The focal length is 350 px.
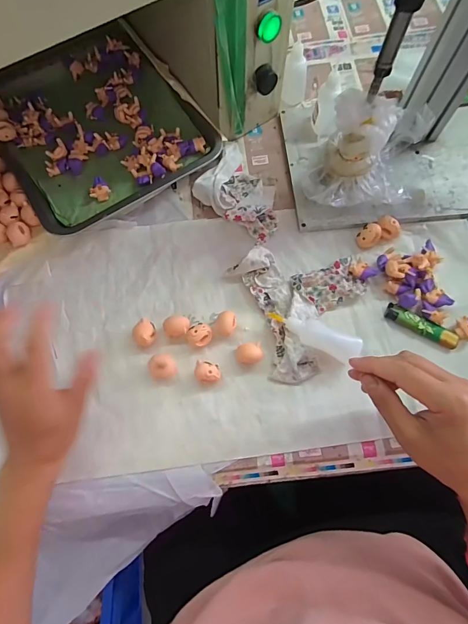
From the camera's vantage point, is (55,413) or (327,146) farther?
(327,146)

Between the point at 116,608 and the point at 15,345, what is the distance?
65.7cm

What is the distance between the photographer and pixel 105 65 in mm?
529

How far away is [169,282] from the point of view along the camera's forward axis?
17.44 inches

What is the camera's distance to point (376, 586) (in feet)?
1.163

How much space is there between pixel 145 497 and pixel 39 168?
1.434 feet

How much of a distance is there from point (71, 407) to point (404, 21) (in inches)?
17.52

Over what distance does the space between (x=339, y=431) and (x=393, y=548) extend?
0.140 metres

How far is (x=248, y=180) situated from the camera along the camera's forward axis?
18.62 inches

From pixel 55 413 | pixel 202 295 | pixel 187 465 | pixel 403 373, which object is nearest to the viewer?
pixel 403 373

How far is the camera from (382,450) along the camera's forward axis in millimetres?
384

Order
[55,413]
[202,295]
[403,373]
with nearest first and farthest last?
[403,373], [55,413], [202,295]

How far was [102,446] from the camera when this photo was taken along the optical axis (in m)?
0.384

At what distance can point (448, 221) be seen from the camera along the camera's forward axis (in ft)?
1.490

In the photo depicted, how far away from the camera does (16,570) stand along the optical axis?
308mm

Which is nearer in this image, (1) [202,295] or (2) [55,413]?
(2) [55,413]

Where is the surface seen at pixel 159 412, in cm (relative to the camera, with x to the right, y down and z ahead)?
(-8.3, 11.1, 39.5)

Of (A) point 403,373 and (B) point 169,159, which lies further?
(B) point 169,159

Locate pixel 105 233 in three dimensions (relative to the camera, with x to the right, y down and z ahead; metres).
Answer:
(-0.170, -0.103, 0.457)

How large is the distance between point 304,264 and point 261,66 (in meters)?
0.247

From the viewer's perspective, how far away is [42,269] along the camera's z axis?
0.442 meters

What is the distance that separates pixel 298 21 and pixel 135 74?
0.291 m

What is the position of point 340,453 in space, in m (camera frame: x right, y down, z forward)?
(0.111, 0.148, 0.384)
